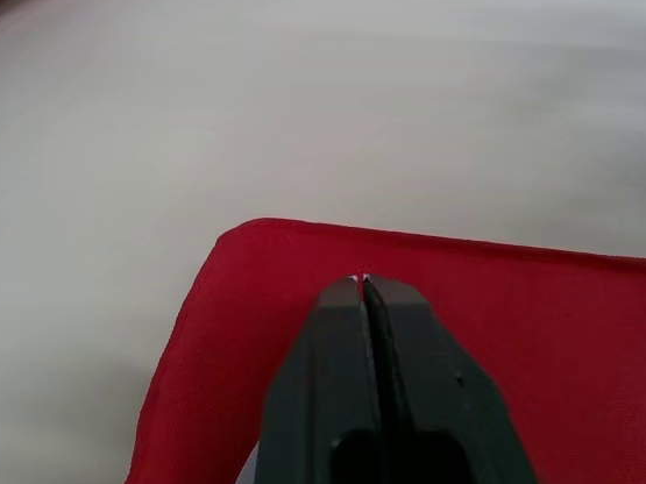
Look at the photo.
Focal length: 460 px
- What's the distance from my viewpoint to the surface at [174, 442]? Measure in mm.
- around 89 millimeters
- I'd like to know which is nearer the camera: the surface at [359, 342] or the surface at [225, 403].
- the surface at [359, 342]
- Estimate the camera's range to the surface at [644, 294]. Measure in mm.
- around 102 millimeters
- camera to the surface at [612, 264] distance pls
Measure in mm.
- around 109 millimeters
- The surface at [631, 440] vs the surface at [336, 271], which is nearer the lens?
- the surface at [631, 440]
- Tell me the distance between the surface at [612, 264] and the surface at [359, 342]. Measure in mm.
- around 78 millimeters
